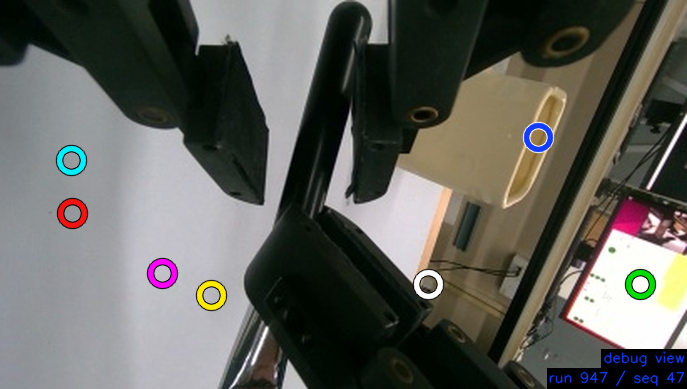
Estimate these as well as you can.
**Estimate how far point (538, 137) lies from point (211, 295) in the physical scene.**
25.7 centimetres

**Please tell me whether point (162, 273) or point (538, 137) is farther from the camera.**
point (538, 137)

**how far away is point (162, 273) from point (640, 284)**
182.4 centimetres

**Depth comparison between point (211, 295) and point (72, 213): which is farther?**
point (211, 295)

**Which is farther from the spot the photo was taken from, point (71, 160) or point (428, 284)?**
point (428, 284)

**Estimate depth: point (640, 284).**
143.9 centimetres

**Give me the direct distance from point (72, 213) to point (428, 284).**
165.5 centimetres

